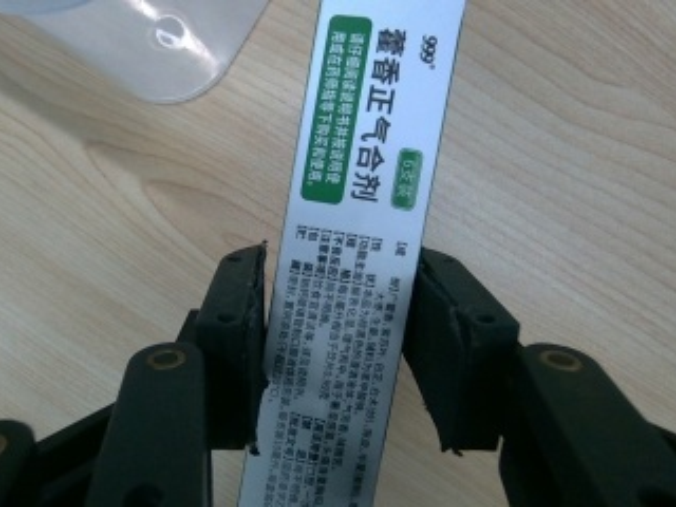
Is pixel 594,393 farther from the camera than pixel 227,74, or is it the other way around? pixel 227,74
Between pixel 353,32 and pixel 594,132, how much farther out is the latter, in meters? approximately 0.106 m
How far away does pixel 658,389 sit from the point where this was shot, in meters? approximately 0.193 m
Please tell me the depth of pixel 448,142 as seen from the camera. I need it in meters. approximately 0.185 m
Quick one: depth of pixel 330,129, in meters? approximately 0.083 m
